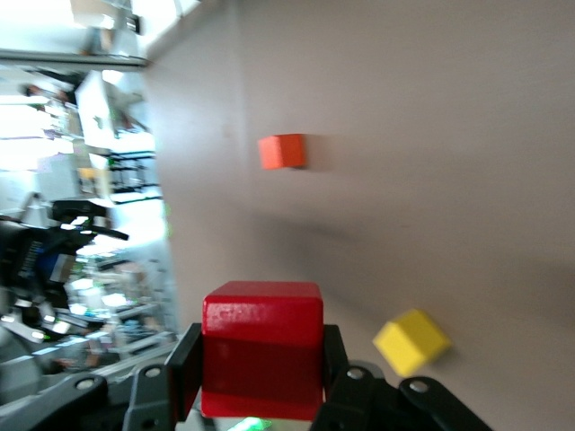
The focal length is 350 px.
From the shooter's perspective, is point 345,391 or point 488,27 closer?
point 345,391

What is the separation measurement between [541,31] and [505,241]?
0.18m

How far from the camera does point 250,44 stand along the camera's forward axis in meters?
0.63

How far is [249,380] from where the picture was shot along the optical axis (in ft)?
0.47

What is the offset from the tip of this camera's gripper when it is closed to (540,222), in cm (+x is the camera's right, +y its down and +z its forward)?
(22.6, -5.5, 13.3)

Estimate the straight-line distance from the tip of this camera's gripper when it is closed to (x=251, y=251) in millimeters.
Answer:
620

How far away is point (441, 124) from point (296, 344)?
0.982ft

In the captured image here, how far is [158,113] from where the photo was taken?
119.0 cm

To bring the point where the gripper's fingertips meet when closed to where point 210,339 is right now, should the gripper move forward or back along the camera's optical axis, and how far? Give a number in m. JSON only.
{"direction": "back", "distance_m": 0.019}

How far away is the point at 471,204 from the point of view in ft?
1.13

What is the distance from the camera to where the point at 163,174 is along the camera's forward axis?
126.7 centimetres

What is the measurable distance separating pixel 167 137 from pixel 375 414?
46.33 inches

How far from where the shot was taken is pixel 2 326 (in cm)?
43.8

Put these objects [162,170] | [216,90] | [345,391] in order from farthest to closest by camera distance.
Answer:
[162,170]
[216,90]
[345,391]

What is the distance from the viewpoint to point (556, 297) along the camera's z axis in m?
0.30

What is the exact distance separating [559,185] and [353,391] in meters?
0.28

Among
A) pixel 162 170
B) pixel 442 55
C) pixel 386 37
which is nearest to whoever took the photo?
pixel 442 55

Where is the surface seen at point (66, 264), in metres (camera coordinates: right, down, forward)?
(-0.301, 0.064, 0.464)

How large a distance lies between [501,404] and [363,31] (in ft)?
1.44

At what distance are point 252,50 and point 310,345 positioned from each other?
601 mm

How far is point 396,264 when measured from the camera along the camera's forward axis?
438 mm

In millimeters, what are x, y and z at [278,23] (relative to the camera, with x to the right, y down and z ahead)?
(-17, -306, 546)

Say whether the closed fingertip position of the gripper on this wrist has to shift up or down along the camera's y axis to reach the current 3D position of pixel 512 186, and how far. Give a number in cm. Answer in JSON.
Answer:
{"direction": "up", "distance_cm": 8.7}

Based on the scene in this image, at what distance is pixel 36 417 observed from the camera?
0.308 feet

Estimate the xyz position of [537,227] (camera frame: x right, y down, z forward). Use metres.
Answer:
(0.215, 0.009, 0.299)

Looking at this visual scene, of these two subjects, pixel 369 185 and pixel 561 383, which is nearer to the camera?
pixel 561 383

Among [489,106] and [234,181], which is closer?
[489,106]
